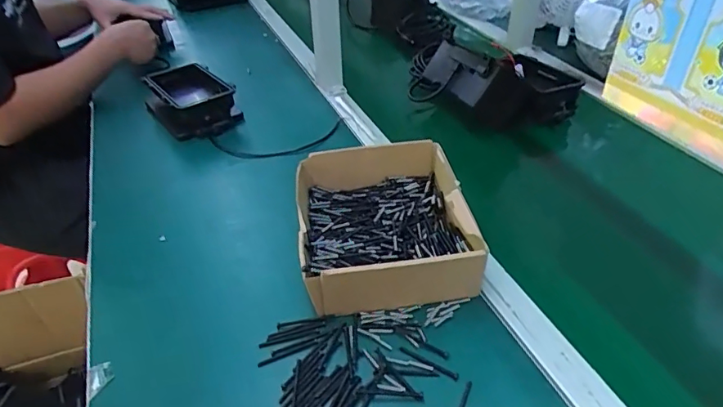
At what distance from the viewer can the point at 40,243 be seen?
41.48 inches

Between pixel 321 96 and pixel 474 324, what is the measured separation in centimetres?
58.6

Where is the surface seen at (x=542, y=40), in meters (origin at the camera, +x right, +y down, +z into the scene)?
(0.391, -0.352, 1.071)

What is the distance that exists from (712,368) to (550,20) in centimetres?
85.2

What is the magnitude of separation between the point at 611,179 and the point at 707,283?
34.5 centimetres

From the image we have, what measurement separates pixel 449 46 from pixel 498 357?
0.53 meters

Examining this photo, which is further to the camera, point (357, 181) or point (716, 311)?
point (716, 311)

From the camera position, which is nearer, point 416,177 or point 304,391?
point 304,391

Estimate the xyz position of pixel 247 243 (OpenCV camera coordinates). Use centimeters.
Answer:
(-14.5, 5.1, 63.0)

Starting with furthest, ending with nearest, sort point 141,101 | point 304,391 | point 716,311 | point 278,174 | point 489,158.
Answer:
point 716,311, point 141,101, point 489,158, point 278,174, point 304,391

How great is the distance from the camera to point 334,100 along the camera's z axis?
91.8 centimetres

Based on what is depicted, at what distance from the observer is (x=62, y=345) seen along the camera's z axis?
98.5 centimetres

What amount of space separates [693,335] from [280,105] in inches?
42.09

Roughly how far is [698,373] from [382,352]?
40.03 inches

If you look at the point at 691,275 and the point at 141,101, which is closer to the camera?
the point at 141,101

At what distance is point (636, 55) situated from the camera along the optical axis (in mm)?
335

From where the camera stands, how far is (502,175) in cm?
89.8

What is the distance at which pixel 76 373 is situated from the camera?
3.454 feet

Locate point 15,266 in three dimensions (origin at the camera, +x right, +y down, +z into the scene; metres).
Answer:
(-0.801, 0.145, 1.149)

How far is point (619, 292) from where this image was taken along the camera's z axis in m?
1.15

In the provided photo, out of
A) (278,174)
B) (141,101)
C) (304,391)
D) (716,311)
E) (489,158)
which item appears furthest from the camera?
(716,311)

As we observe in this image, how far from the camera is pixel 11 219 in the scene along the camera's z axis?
101.3 cm

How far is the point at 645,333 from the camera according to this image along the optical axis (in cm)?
117.9
